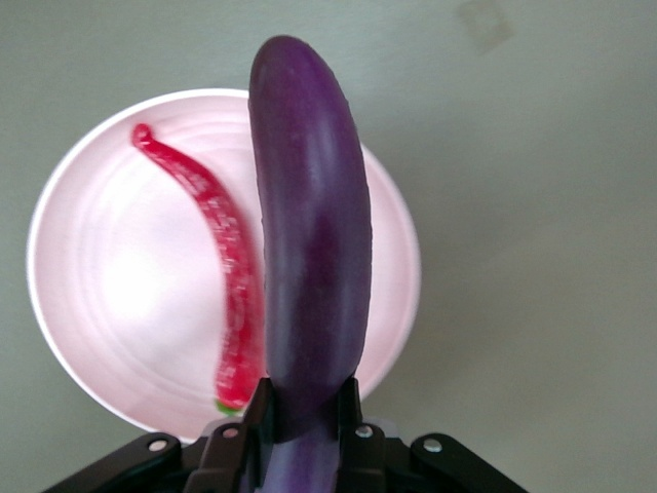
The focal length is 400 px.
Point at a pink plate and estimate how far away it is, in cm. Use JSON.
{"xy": [126, 279], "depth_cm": 21.9}
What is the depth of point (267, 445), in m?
0.139
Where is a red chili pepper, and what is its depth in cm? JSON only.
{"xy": [240, 367], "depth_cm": 21.6}
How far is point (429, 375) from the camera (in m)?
0.263
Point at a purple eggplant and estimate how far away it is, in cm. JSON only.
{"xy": [313, 192], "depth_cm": 12.5}
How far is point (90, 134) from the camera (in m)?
0.176
